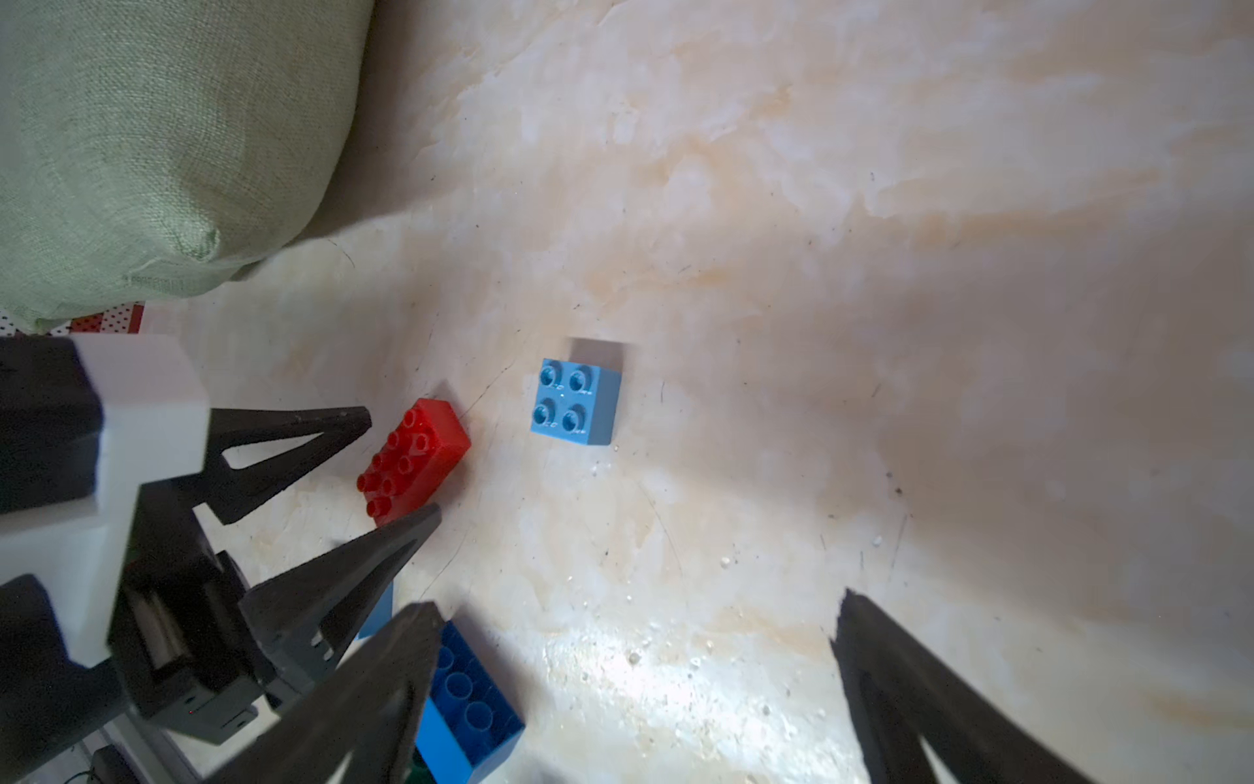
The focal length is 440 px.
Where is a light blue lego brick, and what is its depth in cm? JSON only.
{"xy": [577, 396], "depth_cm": 19.3}
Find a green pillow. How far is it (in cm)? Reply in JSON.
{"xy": [176, 110], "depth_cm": 19.8}
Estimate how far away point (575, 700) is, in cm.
19.5
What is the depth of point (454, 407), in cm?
25.5
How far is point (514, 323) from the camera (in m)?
0.242
